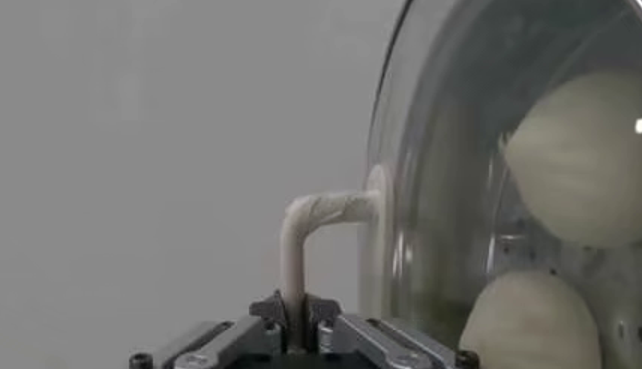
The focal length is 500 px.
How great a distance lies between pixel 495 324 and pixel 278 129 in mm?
326

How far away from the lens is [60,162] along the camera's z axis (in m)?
0.480

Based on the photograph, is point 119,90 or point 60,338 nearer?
point 60,338

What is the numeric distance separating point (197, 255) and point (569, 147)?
34.6 cm

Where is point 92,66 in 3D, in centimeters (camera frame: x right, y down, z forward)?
(-24.8, -12.8, 51.0)

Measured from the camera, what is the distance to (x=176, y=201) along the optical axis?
490mm

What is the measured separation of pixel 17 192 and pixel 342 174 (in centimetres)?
33.4

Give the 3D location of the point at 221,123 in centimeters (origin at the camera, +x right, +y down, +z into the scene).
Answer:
(-10.7, -6.4, 51.7)

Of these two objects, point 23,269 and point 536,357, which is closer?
point 536,357

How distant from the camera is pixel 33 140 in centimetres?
48.0

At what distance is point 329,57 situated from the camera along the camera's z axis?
1.812 feet

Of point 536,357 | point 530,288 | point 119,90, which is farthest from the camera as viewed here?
point 119,90

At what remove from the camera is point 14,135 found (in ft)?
1.566

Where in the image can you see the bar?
(299, 320)

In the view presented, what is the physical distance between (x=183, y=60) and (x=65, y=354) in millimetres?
323

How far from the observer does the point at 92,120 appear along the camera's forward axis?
495mm

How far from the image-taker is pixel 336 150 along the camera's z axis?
1.738 ft

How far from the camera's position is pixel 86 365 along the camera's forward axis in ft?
1.448
